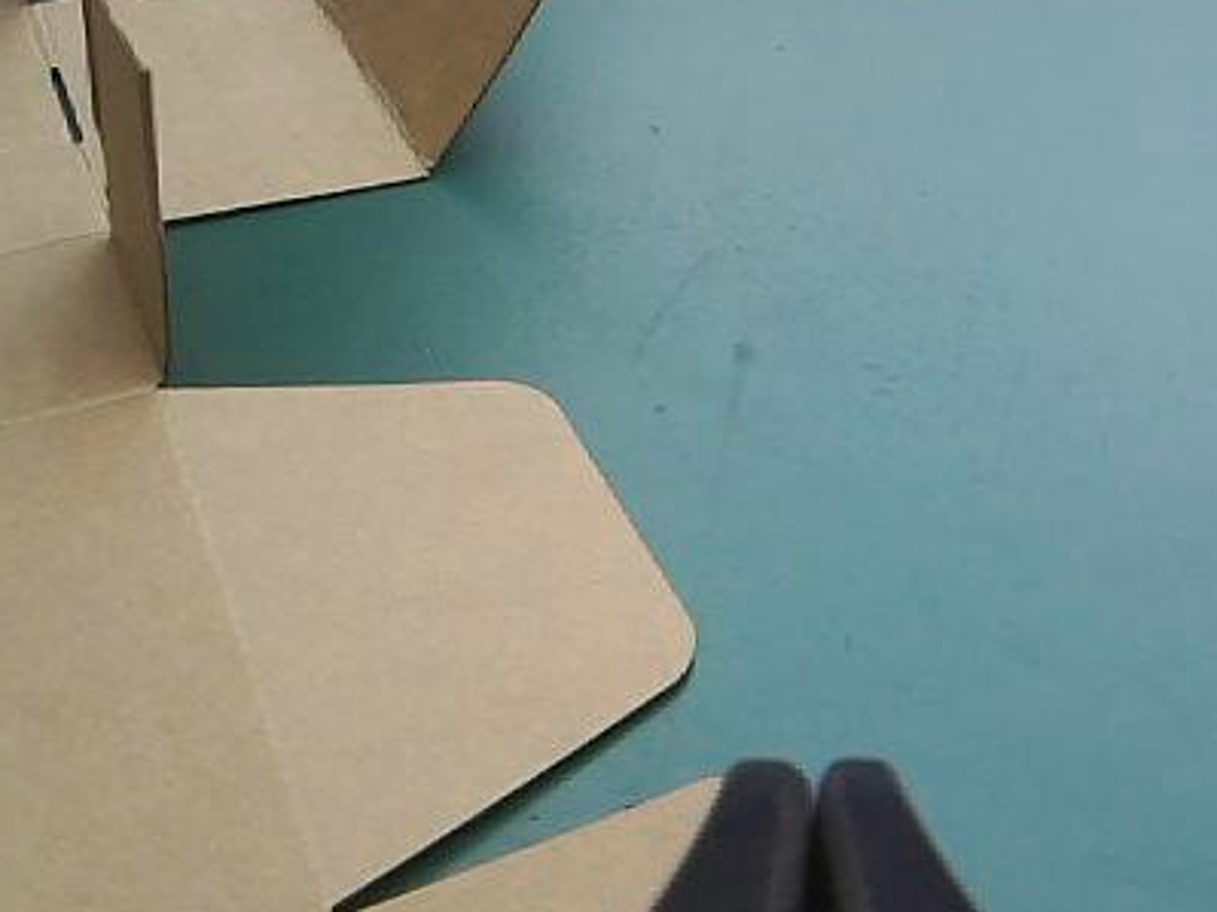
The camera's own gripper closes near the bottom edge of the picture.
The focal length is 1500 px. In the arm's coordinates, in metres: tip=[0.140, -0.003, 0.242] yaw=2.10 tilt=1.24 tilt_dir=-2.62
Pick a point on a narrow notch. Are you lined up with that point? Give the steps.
Narrow notch: at (434, 864)
Going straight down, the gripper lands: below the picture
Gap right in the picture ≈ -0.071 m
Gap up in the picture ≈ 0.113 m
Picture right, in the arm's axes = (cos(yaw), sin(yaw)) = (cos(2.10), sin(2.10)) = (-0.505, 0.863)
Picture up, in the arm's axes = (-sin(yaw), cos(yaw)) = (-0.863, -0.505)
Move = gap right × picture right + gap up × picture up = -0.071 × (-0.505, 0.863) + 0.113 × (-0.863, -0.505) = (-0.062, -0.118) m
Target = tip + move = (0.140, -0.003) + (-0.062, -0.118) = (0.078, -0.121) m
Length of the move = √((-0.062)² + (-0.118)²) = 0.133 m
Lined up (within 0.02 m)? 0.133 ≥ 0.02, so no
